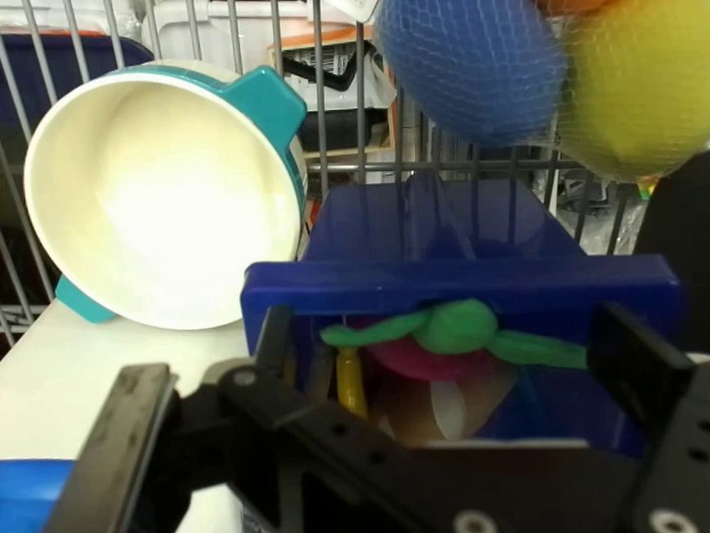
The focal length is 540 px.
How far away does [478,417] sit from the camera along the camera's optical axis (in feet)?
0.941

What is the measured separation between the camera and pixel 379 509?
0.248 feet

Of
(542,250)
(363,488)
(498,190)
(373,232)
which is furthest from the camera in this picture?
(498,190)

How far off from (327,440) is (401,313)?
87mm

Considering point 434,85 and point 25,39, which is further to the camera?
point 25,39

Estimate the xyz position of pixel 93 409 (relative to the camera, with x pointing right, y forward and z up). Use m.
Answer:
(-0.114, 0.235, -0.062)

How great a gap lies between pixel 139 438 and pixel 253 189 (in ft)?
0.669

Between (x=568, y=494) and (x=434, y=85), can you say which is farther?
(x=434, y=85)

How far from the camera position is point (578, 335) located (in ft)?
0.560

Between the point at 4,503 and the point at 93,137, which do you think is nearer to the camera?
the point at 4,503

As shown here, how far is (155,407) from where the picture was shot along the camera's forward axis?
102mm

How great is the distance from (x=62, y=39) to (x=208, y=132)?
8.7cm

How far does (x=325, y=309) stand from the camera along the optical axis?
0.563 ft

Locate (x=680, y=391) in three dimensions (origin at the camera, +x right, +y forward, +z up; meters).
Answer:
(0.072, 0.121, -0.028)

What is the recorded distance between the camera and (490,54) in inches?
7.91

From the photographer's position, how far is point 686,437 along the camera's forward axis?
0.090 meters

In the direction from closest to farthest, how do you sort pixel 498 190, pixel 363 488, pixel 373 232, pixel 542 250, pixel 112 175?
pixel 363 488 → pixel 542 250 → pixel 373 232 → pixel 498 190 → pixel 112 175

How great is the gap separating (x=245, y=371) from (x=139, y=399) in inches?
0.88

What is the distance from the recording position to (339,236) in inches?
8.68

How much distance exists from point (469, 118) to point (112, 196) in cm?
19.4

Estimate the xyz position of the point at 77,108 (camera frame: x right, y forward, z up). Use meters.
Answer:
(-0.120, 0.233, 0.068)

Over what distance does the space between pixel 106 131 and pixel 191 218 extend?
0.199 feet

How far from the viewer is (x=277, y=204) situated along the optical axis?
26.2 centimetres
